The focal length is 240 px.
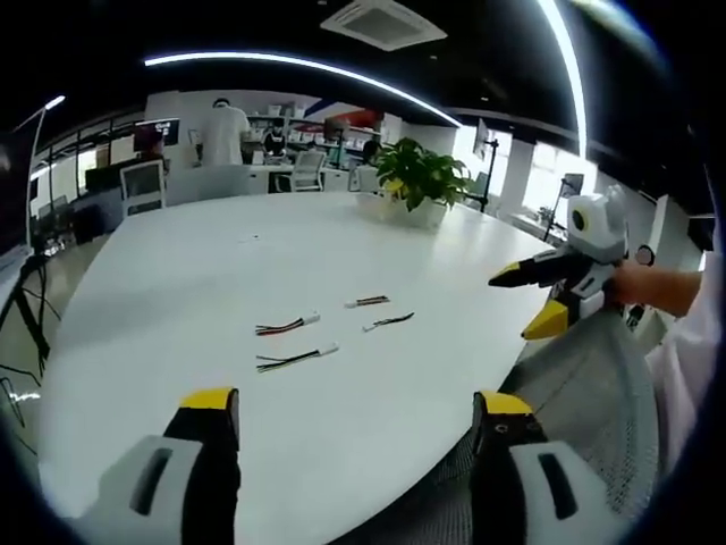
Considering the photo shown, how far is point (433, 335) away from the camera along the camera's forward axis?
0.34 meters

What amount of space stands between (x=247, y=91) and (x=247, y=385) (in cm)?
663.1

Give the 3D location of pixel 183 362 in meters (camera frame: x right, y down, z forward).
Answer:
(-0.213, 0.096, 0.215)

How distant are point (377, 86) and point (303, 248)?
5800 millimetres

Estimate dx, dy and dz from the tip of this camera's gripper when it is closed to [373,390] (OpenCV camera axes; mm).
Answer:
(16, 68, 120)

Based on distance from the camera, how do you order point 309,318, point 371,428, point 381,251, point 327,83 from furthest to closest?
point 327,83, point 381,251, point 309,318, point 371,428

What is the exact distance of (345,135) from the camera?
4.09m

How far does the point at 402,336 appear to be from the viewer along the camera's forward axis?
33.0 cm

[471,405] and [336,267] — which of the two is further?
[336,267]

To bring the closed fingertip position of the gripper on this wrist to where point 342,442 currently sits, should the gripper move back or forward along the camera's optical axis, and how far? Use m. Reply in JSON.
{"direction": "forward", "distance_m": 0.060}

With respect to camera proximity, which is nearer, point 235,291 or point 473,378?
point 473,378

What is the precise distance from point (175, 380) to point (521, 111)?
575.7 centimetres

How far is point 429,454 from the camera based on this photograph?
7.01 inches

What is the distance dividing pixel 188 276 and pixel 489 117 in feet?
21.26

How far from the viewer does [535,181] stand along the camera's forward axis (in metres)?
3.94

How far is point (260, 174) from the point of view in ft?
8.68

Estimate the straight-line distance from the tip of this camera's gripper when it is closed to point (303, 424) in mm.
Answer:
121

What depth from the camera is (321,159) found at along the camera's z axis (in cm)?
295.3

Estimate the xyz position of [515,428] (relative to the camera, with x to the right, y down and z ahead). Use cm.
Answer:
(6.3, 5.9, 6.8)

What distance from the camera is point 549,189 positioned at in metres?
3.71

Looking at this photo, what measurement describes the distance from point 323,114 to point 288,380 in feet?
21.93

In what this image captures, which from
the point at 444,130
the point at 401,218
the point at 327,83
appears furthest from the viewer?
the point at 444,130

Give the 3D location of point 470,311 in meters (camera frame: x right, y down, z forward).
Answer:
(0.203, 0.054, 0.410)

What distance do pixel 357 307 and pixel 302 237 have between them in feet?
1.04

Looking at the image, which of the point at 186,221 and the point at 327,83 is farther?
the point at 327,83

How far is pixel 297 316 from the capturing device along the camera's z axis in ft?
1.09

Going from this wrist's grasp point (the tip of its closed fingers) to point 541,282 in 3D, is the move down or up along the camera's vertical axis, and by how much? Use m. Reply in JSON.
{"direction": "up", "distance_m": 0.051}
